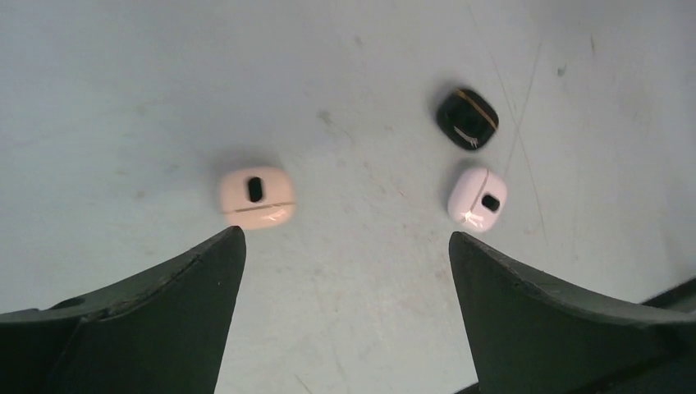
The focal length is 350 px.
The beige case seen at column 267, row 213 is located 0.121 meters from the end effector's fingertips.
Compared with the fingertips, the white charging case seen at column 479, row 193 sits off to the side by 0.111 meters right.
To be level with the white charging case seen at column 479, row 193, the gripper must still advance 0.108 meters.
